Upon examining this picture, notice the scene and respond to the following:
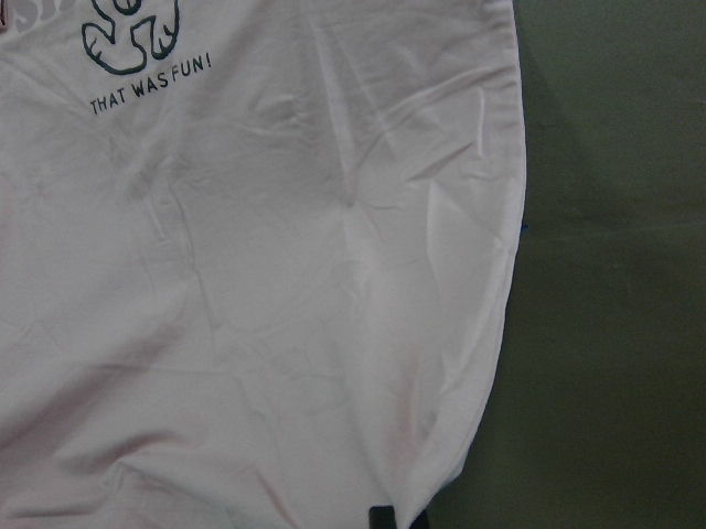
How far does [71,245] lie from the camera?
0.374 m

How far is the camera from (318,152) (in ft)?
1.012

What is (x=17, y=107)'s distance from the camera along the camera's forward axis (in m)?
0.378

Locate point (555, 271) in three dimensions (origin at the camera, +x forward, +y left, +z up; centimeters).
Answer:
(28.2, -11.1, -0.5)

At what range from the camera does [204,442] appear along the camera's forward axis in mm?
314

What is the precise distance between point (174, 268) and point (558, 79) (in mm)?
259

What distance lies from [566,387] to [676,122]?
0.493ft

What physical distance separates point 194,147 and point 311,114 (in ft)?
0.281

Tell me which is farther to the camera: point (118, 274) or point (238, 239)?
point (118, 274)

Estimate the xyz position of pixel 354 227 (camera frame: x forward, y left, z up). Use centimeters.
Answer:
(29.9, 0.0, 2.1)

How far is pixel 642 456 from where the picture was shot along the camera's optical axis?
277 millimetres

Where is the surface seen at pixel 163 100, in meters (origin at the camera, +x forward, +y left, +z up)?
(0.334, 0.125, 0.106)

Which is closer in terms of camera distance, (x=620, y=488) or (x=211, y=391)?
(x=620, y=488)

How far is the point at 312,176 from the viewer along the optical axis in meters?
0.312

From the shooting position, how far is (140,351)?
341mm

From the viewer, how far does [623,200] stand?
26.7 centimetres

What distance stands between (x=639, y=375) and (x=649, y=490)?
0.211 feet

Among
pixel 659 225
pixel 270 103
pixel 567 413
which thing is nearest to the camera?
pixel 659 225

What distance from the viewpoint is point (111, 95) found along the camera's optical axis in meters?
0.347

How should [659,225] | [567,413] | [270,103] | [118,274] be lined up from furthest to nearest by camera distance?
[118,274] → [270,103] → [567,413] → [659,225]

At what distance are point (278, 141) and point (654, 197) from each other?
213 mm

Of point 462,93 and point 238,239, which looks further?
point 238,239

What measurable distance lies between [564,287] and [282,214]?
6.73 inches
